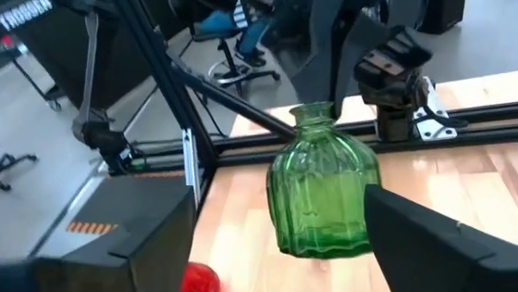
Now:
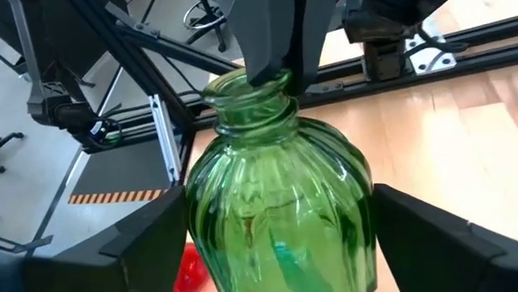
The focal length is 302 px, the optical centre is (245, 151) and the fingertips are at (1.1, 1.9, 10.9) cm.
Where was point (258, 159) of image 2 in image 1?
[312, 145]
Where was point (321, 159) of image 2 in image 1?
[348, 149]
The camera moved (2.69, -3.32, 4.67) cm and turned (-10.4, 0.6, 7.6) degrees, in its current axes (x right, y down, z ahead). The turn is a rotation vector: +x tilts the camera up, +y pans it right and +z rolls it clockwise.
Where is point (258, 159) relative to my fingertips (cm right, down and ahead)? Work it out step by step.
Same point in image 1: (312, 145)
Lens distortion: small
Corrected for the turn = (312, 145) rotated by (10.4, -0.6, -7.6) degrees = (305, 81)
Disparity in y = 81 − 159 = -78 px
Pixels from centre = 81 − 151 = -70 px
Depth = (focal length × move down − pixels from centre × move ahead) ÷ disparity = (302 × (-3.32) − (-70) × 4.67) ÷ (-78) = (-1002.64 − (-326.9)) ÷ (-78) = -675.74 ÷ (-78) = 8.7 cm
Right of the camera = (x − centre x) × depth ÷ focal length = (258 − 245) × 8.7 ÷ 302 = 0.4 cm
Down from the camera = (y − centre y) × depth ÷ focal length = (159 − 151) × 8.7 ÷ 302 = 0.2 cm
From the fingertips = (right, down, depth) − fingertips = (0.4, 0.2, 8.7) − (1.1, 1.9, 10.9) = (-0.7, -1.7, -2.2) cm
Between the fingers? no
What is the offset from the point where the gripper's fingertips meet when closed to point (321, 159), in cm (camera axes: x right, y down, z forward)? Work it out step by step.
Same point in image 1: (348, 149)
Lens distortion: small
Corrected for the turn = (348, 149) rotated by (10.4, -0.6, -7.6) degrees = (342, 80)
Disparity in y = 80 − 159 = -79 px
Pixels from centre = 80 − 151 = -71 px
Depth = (focal length × move down − pixels from centre × move ahead) ÷ disparity = (302 × (-3.32) − (-71) × 4.67) ÷ (-79) = (-1002.64 − (-331.57)) ÷ (-79) = -671.07 ÷ (-79) = 8.5 cm
Right of the camera = (x − centre x) × depth ÷ focal length = (321 − 245) × 8.5 ÷ 302 = 2.1 cm
Down from the camera = (y − centre y) × depth ÷ focal length = (159 − 151) × 8.5 ÷ 302 = 0.2 cm
From the fingertips = (right, down, depth) − fingertips = (2.1, 0.2, 8.5) − (1.1, 1.9, 10.9) = (1.0, -1.7, -2.4) cm
Between the fingers? no
